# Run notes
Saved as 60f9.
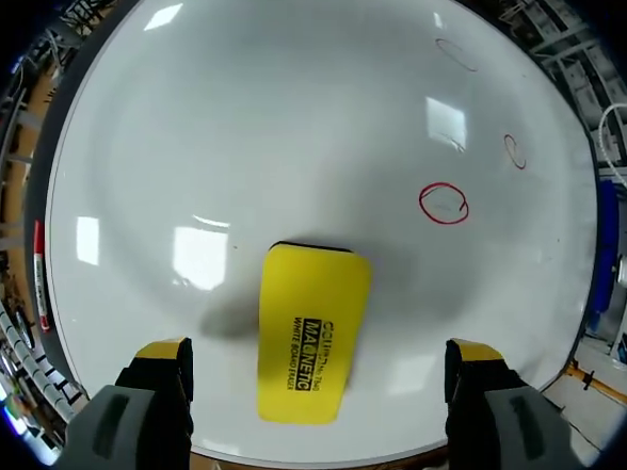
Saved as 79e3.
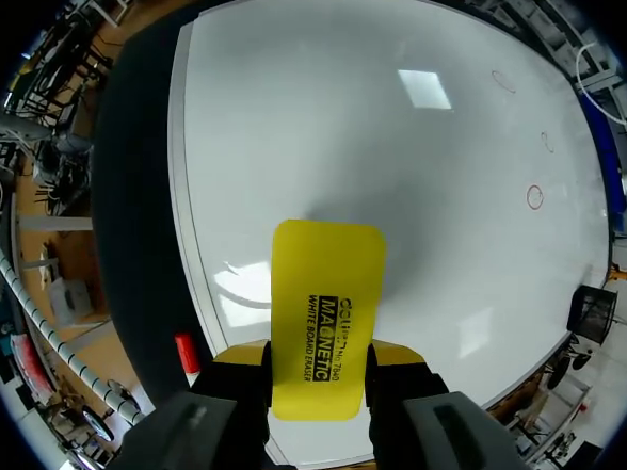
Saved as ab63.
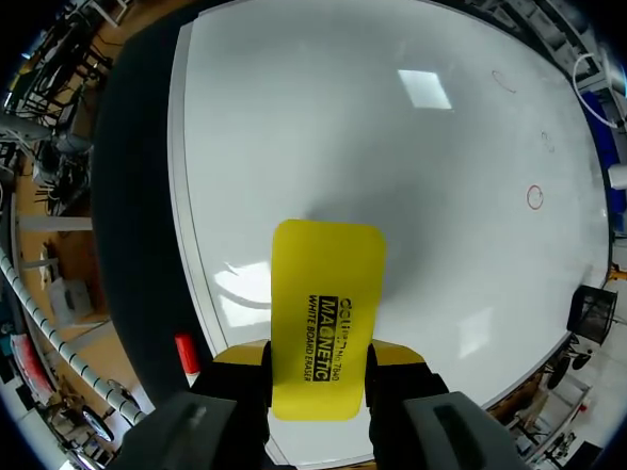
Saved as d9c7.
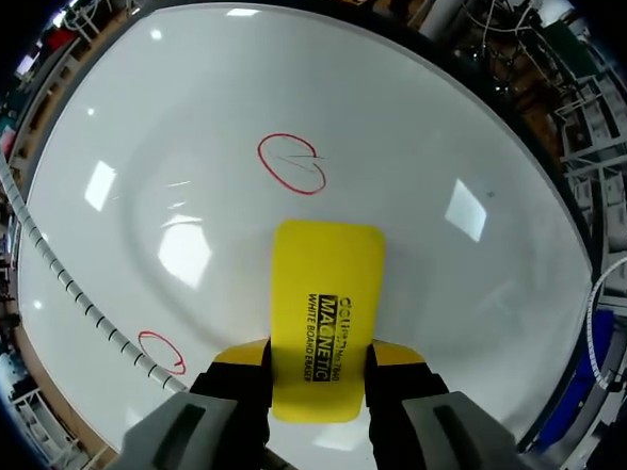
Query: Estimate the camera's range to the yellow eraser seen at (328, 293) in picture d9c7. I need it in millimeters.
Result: 85
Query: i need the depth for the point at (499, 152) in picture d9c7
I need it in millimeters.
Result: 139
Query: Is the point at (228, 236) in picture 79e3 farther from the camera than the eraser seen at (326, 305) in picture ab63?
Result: yes
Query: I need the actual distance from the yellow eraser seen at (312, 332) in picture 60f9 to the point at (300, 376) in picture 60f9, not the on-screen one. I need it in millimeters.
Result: 28
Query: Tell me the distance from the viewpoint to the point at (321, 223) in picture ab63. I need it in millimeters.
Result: 87
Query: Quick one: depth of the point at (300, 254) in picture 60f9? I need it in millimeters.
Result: 96
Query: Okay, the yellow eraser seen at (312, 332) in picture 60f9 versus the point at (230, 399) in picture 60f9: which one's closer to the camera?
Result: yellow eraser seen at (312, 332) in picture 60f9
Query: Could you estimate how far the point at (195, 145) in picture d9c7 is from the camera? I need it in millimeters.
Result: 127
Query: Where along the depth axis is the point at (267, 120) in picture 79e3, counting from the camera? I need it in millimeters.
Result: 154
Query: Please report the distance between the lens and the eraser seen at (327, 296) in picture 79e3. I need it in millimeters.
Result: 86
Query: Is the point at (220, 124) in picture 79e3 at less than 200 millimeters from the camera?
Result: yes
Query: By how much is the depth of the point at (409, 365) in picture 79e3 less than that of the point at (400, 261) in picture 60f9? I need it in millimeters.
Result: 57
